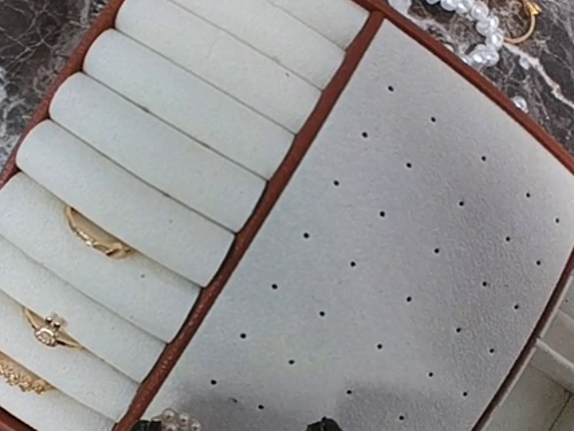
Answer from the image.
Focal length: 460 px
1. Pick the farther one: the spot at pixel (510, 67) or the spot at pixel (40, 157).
The spot at pixel (510, 67), I'd say.
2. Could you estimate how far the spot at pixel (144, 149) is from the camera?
I'd estimate 103 mm.
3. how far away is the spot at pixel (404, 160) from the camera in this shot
Maybe 115 mm.
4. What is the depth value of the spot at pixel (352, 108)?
It's roughly 112 mm from the lens.
